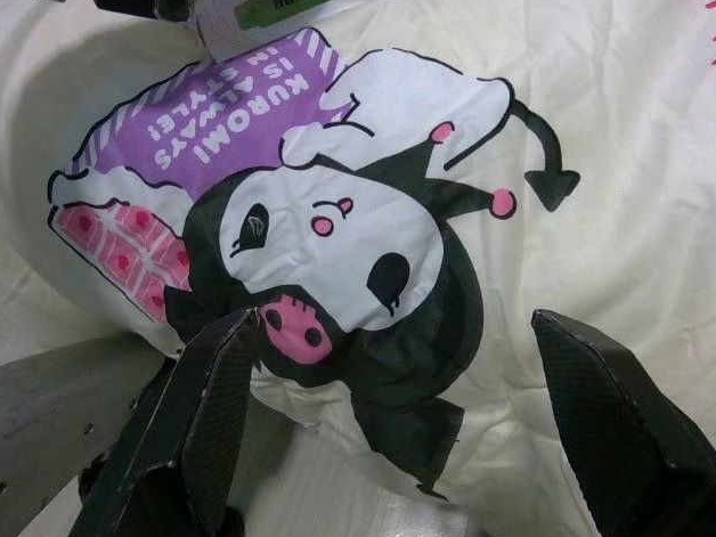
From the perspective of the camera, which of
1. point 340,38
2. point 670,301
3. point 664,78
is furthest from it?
point 340,38

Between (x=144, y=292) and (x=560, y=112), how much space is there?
216 mm

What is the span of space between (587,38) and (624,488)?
19.7 centimetres

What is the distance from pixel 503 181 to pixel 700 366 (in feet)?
0.317

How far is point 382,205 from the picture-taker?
194 millimetres

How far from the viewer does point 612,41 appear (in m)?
0.203

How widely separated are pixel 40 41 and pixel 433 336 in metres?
0.274

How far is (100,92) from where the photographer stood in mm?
242

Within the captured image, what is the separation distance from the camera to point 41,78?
25.8 centimetres

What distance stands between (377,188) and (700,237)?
119mm

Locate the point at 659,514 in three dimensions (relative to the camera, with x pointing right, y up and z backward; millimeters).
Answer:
(45, -37, -71)

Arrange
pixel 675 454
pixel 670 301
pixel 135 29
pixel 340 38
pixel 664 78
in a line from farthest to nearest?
pixel 135 29
pixel 340 38
pixel 664 78
pixel 670 301
pixel 675 454

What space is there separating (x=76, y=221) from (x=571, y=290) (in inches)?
9.58

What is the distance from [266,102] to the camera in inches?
8.62

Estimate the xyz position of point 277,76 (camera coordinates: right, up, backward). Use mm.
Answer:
(-38, 91, -224)

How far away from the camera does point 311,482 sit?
587 millimetres

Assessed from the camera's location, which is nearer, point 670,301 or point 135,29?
point 670,301

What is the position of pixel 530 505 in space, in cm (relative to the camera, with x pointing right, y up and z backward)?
(8.3, -11.4, -22.7)

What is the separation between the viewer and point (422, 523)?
0.536m

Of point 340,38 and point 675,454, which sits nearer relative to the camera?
point 675,454

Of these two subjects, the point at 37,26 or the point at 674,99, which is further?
the point at 37,26

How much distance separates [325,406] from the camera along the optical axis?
0.818 feet

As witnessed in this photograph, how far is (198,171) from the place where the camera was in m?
0.217
